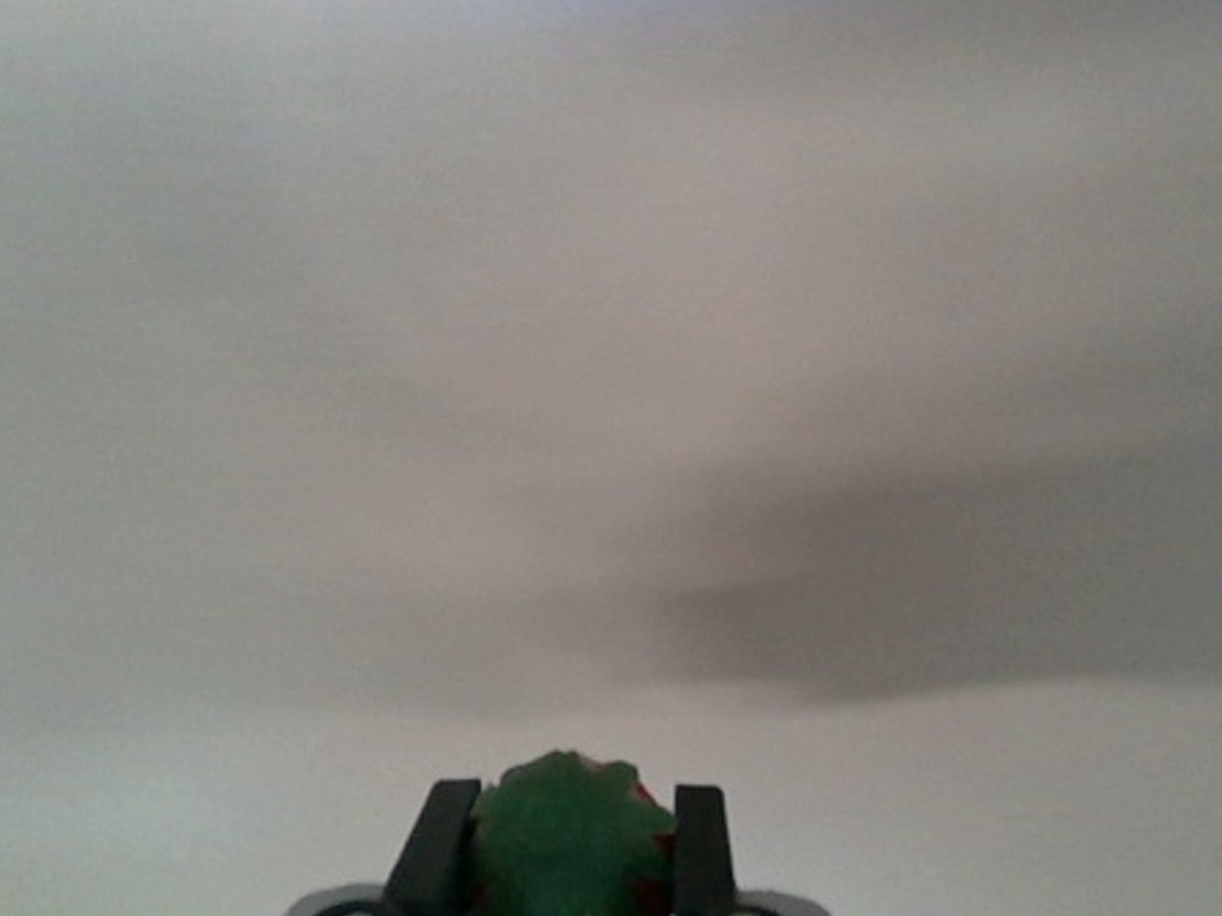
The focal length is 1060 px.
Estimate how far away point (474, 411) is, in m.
0.185
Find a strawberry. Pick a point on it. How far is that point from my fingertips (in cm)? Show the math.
Where the fingertips would meet: at (582, 846), depth ~ 16.4 cm
Strawberry: at (569, 838), depth ~ 13.3 cm
Forward = object depth - fingertip depth = 13.3 - 16.4 = -3.1 cm
Right of the fingertips ~ 0.0 cm
Down from the fingertips ~ -1.2 cm
Straight-line distance = sqrt(forward**2 + right**2 + down**2) = sqrt((-3.1)**2 + 0.0**2 + (-1.2)**2) = 3.3 cm
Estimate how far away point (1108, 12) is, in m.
0.138
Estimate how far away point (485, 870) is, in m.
0.135
